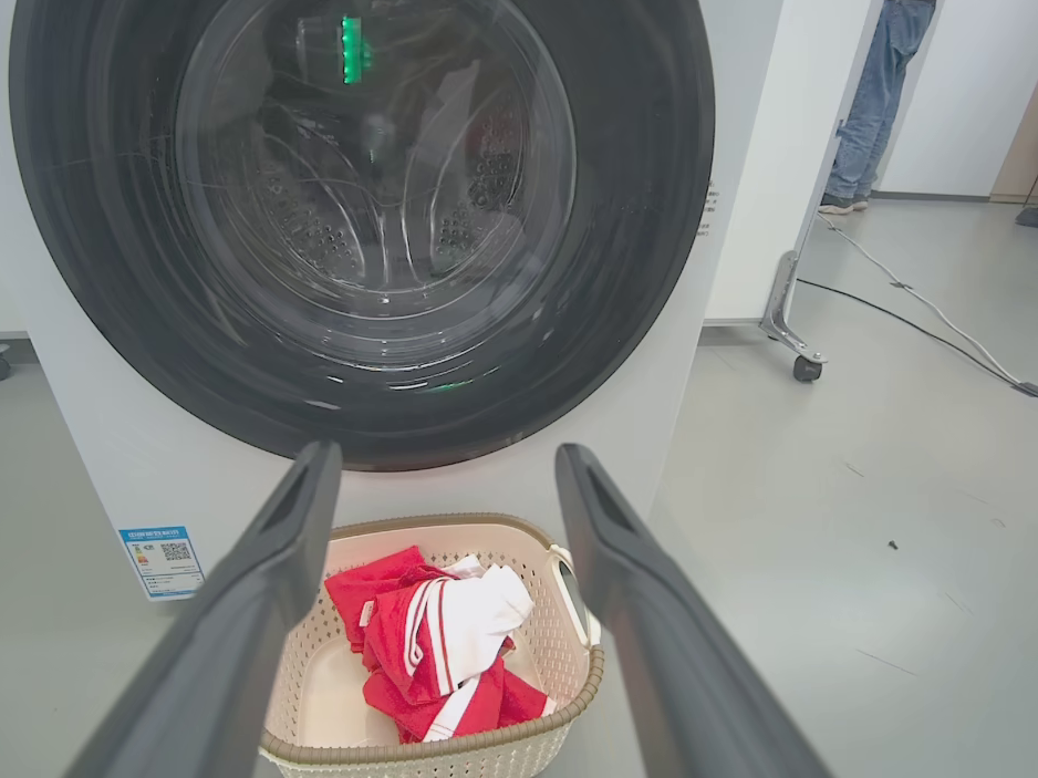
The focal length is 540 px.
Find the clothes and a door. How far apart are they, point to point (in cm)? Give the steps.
Clothes: pixel (434, 646), depth ~ 47.0 cm
Door: pixel (81, 258), depth ~ 37.3 cm
Gap across the image ~ 39.8 cm
Depth gap = 47.0 - 37.3 = 9.7 cm
Total distance = sqrt(gap across the image**2 + depth gap**2) = sqrt(39.8**2 + 9.7**2) = 41.0 cm
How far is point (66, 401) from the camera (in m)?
0.469
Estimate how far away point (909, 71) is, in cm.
263.2
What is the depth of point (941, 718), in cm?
54.7
